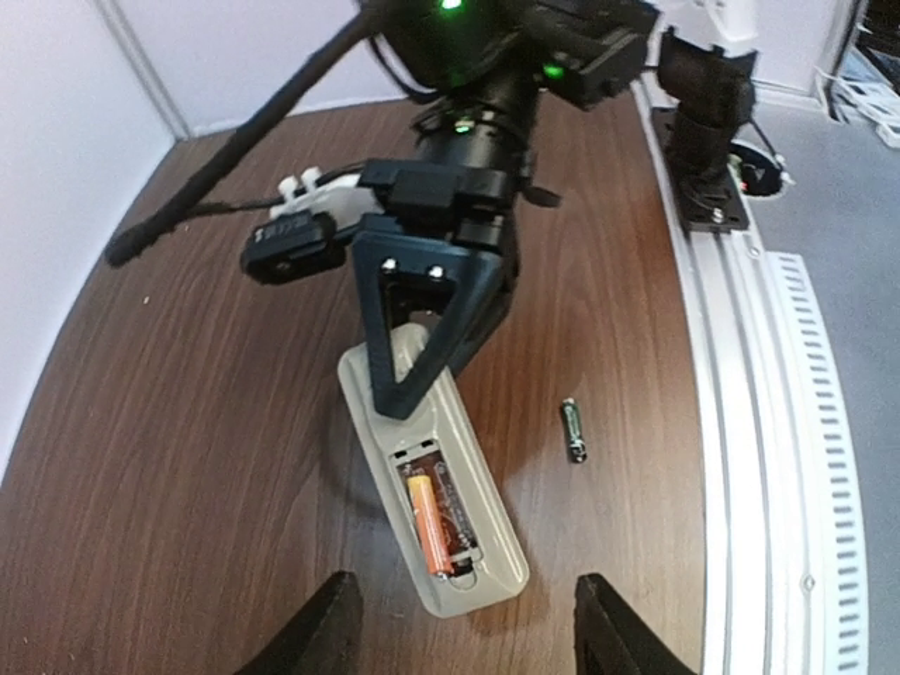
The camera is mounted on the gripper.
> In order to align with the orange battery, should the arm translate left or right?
left
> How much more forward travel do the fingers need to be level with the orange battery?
3.2 in
